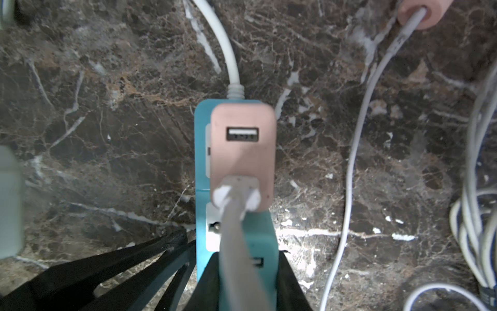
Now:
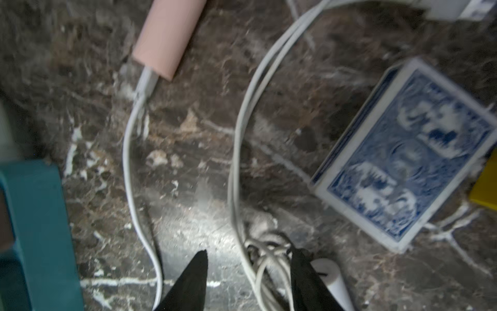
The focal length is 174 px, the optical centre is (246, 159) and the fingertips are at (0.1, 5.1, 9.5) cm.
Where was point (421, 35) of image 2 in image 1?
out of view
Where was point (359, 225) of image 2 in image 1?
out of view
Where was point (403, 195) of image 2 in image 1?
out of view
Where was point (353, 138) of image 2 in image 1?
out of view
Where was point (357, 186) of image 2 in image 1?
out of view
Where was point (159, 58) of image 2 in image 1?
out of view
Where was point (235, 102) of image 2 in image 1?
[472, 54]
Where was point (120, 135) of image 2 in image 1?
[341, 81]
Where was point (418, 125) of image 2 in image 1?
out of view
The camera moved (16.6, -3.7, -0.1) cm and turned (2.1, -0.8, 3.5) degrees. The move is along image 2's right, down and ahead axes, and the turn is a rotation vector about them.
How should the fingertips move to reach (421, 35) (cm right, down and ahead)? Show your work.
In image 1: out of view, so can't triangulate
Estimated depth ≈ 11.2 cm
Right of the camera ≈ 11.3 cm
Down from the camera ≈ -7.5 cm
Offset = (right, down, depth) - fingertips = (11.3, -7.5, 11.2) - (0.1, 5.1, 9.5) = (11.2, -12.6, 1.7) cm
Would the fingertips close on that exact spot? no
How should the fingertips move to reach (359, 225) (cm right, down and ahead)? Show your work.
In image 1: out of view, so can't triangulate
Estimated depth ≈ 11.0 cm
Right of the camera ≈ 7.2 cm
Down from the camera ≈ 3.9 cm
Offset = (right, down, depth) - fingertips = (7.2, 3.9, 11.0) - (0.1, 5.1, 9.5) = (7.1, -1.2, 1.5) cm
Would the fingertips close on that exact spot? no
